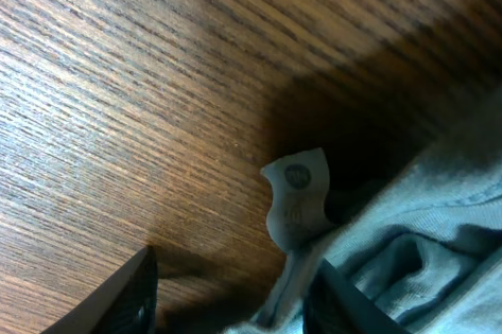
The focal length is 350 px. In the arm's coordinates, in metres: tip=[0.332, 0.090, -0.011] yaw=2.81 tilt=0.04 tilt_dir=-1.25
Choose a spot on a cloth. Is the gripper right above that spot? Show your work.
Cloth: at (449, 249)
Going straight down, the gripper lands at: (228, 259)
Gap right in the picture ≈ 0.054 m
Gap up in the picture ≈ 0.012 m
Picture right, in the arm's axes = (cos(yaw), sin(yaw)) = (cos(2.81), sin(2.81)) = (-0.946, 0.326)
Picture up, in the arm's axes = (-sin(yaw), cos(yaw)) = (-0.326, -0.946)
Move = gap right · picture right + gap up · picture up = 0.054 · (-0.946, 0.326) + 0.012 · (-0.326, -0.946) = (-0.055, 0.006) m
Target = tip + move = (0.332, 0.090) + (-0.055, 0.006) = (0.277, 0.096) m
Length of the move = √((-0.055)² + 0.006²) = 0.055 m
Lined up (within 0.02 m)? 0.055 ≥ 0.02, so no
